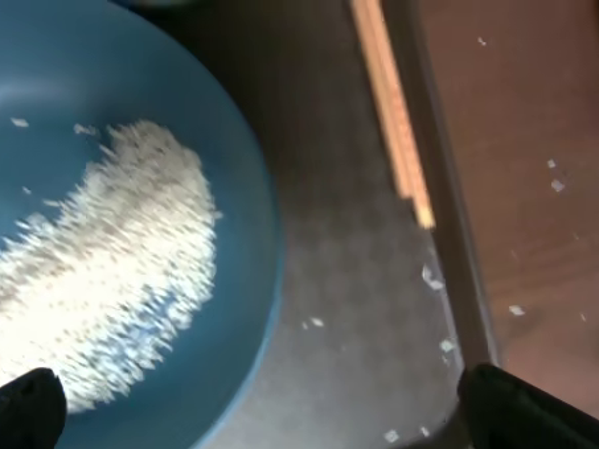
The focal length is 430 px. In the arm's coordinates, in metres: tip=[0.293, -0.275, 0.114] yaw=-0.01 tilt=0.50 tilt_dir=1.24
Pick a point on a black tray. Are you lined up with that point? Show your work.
Black tray: pixel (356, 380)
Spot straight below the gripper: (216, 313)
Error right in the image ≈ 0.074 m
Error up in the image ≈ -0.038 m
Image right, in the arm's axes = (cos(yaw), sin(yaw)) = (cos(-0.01), sin(-0.01)) = (1.000, -0.010)
Image up, in the arm's axes = (-sin(yaw), cos(yaw)) = (0.010, 1.000)
Move = error right × image right + error up × image up = 0.074 × (1.000, -0.010) + (-0.038) × (0.010, 1.000) = (0.074, -0.039) m
Target = tip + move = (0.293, -0.275) + (0.074, -0.039) = (0.367, -0.314) m
Length of the move = √(0.074² + (-0.039)²) = 0.084 m
Lined up (within 0.02 m)? 0.084 ≥ 0.02, so no
